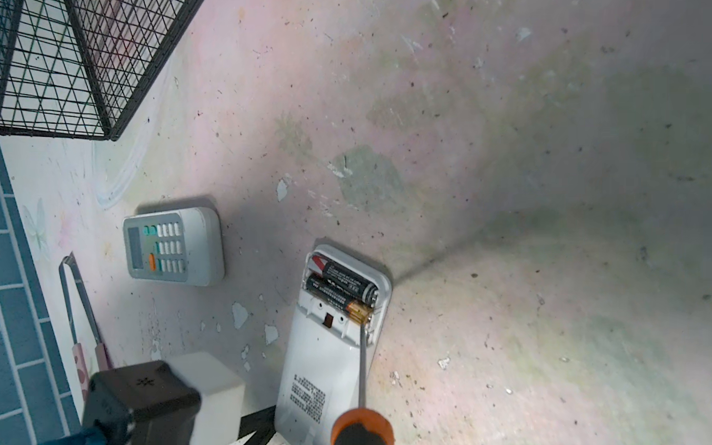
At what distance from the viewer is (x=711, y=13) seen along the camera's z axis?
118mm

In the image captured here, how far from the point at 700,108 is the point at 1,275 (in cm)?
84.1

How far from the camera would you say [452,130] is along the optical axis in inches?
6.51

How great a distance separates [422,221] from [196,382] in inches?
4.64

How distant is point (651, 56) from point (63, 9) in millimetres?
494

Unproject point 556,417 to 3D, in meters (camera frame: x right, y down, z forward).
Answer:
(0.085, 0.078, 0.142)

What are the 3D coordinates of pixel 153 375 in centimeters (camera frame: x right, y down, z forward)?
(-7.2, 5.2, 12.2)

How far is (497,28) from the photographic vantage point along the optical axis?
15.4 cm

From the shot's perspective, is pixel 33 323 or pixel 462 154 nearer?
pixel 462 154

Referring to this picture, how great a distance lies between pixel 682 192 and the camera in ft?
0.394

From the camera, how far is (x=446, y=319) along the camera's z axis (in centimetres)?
16.9

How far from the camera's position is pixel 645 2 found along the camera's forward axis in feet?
0.416

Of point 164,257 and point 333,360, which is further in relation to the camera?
point 164,257

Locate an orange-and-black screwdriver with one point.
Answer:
[360,444]

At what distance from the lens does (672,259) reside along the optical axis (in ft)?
0.398

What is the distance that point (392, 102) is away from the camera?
0.183 m

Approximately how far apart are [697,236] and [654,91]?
0.048m

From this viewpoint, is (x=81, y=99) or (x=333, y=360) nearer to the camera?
(x=333, y=360)
